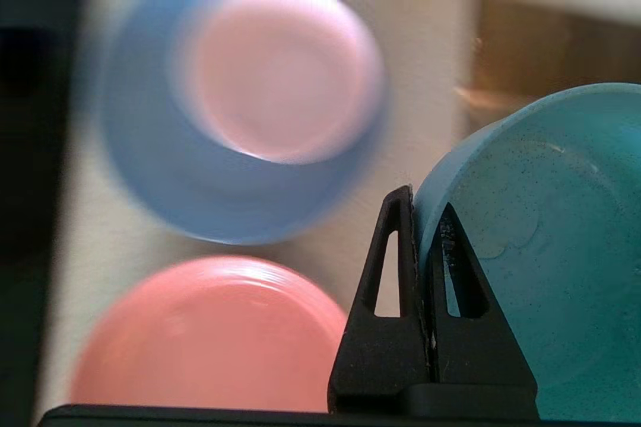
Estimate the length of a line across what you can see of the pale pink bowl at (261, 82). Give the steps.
Actual size ≈ 15.4 cm
Opposite edges: (179, 82), (382, 82)
Apparent size = 382 − 179 = 203 px
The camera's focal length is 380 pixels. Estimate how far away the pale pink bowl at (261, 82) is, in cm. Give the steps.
Distance = focal length × actual size / apparent size = 380 × 15.4 / 203 = 28.8 cm
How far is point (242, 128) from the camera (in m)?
0.284
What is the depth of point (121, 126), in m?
0.273
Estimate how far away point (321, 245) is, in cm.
29.6
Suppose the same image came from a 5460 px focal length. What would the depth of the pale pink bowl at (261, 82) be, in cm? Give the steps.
Distance = focal length × actual size / apparent size = 5460 × 15.4 / 203 = 414.2 cm
